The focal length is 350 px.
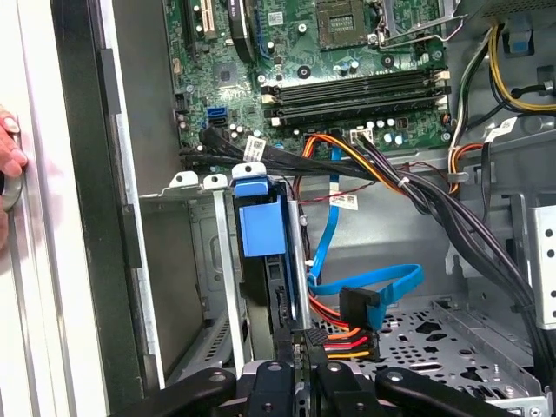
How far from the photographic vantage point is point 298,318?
0.190m

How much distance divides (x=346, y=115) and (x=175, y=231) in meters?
0.177

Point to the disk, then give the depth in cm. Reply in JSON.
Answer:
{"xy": [277, 287], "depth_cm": 18.5}

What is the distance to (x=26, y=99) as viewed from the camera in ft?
1.143

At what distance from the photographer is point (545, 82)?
31.0 cm

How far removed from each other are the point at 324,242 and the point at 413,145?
0.130m

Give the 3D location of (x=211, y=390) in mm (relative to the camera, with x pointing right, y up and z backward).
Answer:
(-19, -51, -98)

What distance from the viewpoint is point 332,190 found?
273 millimetres

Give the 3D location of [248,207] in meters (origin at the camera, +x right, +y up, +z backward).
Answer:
(-0.014, 0.003, -0.179)

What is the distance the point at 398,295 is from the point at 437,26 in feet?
0.805

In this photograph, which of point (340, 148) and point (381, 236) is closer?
point (340, 148)

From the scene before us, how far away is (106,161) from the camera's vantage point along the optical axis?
165mm

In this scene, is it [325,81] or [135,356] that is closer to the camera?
[135,356]

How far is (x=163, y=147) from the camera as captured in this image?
0.264 meters

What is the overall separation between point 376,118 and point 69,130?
0.242m

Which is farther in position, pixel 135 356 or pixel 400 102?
pixel 400 102

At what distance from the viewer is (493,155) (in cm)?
25.0

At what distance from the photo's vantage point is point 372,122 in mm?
308
